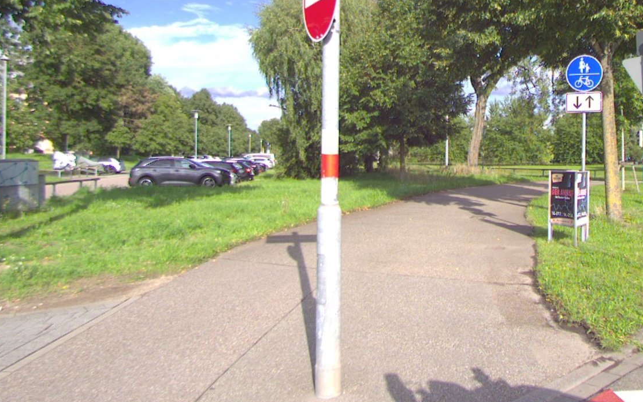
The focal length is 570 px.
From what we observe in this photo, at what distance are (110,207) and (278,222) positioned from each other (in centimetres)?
485

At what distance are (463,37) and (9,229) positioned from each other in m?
9.00

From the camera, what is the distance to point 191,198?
16.8m

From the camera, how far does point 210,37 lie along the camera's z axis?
11497mm

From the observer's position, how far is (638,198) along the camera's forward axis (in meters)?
16.6

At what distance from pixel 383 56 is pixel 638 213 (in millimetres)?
12895

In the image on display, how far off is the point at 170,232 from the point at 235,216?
107 inches

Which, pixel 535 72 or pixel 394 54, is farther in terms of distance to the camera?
pixel 535 72

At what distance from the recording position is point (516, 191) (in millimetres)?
21284

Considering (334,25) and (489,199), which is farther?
(489,199)

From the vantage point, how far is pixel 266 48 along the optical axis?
93.4 feet

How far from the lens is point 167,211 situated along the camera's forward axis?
42.1 ft

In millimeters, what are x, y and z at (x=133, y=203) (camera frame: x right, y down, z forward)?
(-4668, 20, 15333)

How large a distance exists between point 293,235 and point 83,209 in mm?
6074

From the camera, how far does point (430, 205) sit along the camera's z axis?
50.9 ft

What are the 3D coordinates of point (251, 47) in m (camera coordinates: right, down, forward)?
(-3.37, -7.25, 28.40)

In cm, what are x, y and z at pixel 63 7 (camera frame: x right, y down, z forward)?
(-342, -251, 810)

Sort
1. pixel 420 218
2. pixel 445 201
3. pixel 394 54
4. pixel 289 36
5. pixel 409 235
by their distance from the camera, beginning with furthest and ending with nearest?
pixel 289 36
pixel 394 54
pixel 445 201
pixel 420 218
pixel 409 235

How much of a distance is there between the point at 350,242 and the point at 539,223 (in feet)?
14.6

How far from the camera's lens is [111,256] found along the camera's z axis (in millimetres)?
8159

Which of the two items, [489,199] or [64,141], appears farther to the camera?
[64,141]

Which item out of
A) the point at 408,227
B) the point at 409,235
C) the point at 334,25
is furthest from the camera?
the point at 408,227

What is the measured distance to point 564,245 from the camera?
28.4ft
